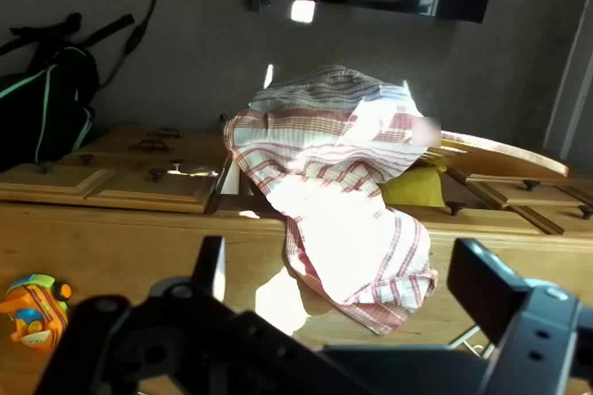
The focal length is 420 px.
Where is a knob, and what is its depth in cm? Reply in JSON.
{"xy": [455, 205], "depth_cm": 71.9}
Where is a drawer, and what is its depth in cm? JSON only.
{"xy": [582, 221], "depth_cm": 69.8}
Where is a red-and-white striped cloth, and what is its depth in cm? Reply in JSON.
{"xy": [317, 141], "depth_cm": 51.9}
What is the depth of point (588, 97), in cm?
121.2
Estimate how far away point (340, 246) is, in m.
0.598
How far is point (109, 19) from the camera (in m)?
1.221
